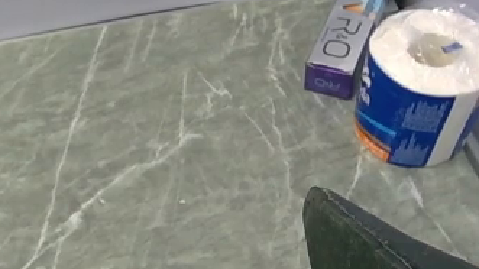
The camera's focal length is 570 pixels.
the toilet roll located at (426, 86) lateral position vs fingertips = right: 0.216 meters
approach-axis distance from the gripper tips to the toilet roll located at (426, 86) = 0.237 meters
